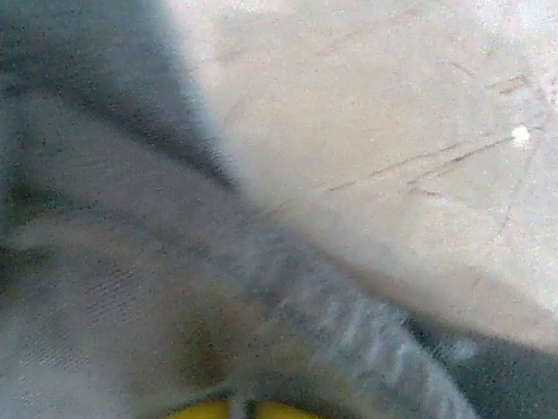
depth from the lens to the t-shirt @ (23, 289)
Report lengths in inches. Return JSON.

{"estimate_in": 3.3}

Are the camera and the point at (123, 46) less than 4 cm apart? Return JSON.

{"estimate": false}

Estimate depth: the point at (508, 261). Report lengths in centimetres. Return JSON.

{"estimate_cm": 8.3}

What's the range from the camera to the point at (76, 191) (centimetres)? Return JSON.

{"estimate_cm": 7.5}

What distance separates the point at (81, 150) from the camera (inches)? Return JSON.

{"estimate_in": 2.9}

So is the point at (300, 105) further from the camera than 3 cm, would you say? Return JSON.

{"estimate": true}

